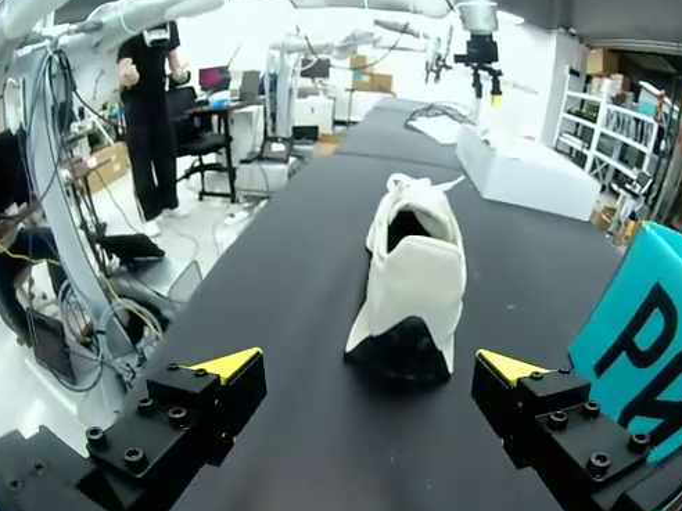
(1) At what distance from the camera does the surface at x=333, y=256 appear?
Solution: The surface at x=333, y=256 sits about 0.36 m away.
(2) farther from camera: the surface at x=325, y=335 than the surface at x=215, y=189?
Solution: No.
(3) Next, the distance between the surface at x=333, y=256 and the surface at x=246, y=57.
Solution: Around 4.97 m, point to point.
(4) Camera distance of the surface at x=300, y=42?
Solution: Somewhere near 1.60 m.
